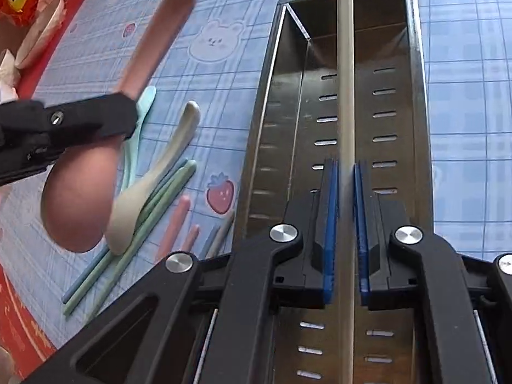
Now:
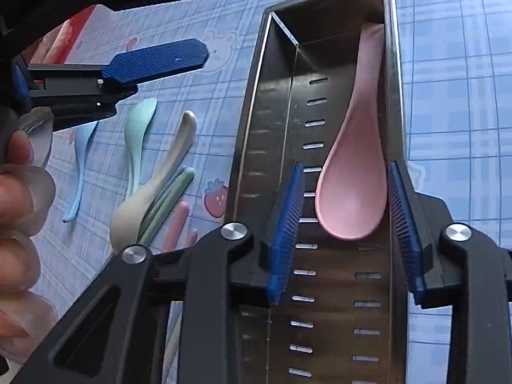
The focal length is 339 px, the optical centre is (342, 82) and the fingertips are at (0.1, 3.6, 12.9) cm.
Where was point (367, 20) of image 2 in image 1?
[381, 18]
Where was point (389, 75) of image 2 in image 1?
[414, 74]
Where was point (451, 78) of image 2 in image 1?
[468, 80]
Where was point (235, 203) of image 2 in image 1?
[247, 199]
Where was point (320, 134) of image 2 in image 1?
[332, 131]
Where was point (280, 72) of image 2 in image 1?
[292, 66]
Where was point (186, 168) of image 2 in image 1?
[188, 160]
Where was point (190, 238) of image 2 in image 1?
[191, 234]
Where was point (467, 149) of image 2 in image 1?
[483, 151]
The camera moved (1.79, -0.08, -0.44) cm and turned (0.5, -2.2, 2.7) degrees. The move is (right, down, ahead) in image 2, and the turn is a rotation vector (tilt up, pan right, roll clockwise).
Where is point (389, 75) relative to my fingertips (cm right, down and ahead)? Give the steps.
Match in image 1: (414, 74)
Lens distortion: small
With the camera's turn undone = (414, 74) rotated by (-0.5, 2.2, -2.7) degrees = (427, 73)
Disparity in x = 427 - 389 = 38 px
Pixels from centre = 427 - 342 = 85 px
Depth = (focal length * move right - pixels from centre * move ahead) / disparity = (339 * 1.79 - 85 * (-0.44)) / 38 = (606.81 - (-37.4)) / 38 = 644.21 / 38 = 17.0 cm
Right of the camera = (x - centre x) * depth / focal length = (389 - 342) * 17.0 / 339 = 2.4 cm
Down from the camera = (y - centre y) * depth / focal length = (75 - 82) * 17.0 / 339 = -0.4 cm
Offset = (right, down, depth) - fingertips = (2.4, -0.4, 17.0) - (0.1, 3.6, 12.9) = (2.3, -4.0, 4.1) cm
Is that point where the fingertips would close? no
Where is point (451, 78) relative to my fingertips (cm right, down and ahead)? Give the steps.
Match in image 1: (468, 80)
Lens distortion: small
With the camera's turn undone = (468, 80) rotated by (-0.5, 2.2, -2.7) degrees = (483, 77)
Disparity in x = 483 - 451 = 32 px
Pixels from centre = 483 - 342 = 141 px
Depth = (focal length * move right - pixels from centre * move ahead) / disparity = (339 * 1.79 - 141 * (-0.44)) / 32 = (606.81 - (-62.04)) / 32 = 668.85 / 32 = 20.9 cm
Right of the camera ≈ 7.0 cm
Down from the camera ≈ -0.2 cm
Offset = (right, down, depth) - fingertips = (7.0, -0.2, 20.9) - (0.1, 3.6, 12.9) = (6.9, -3.8, 8.0) cm
Is that point where the fingertips would close? no
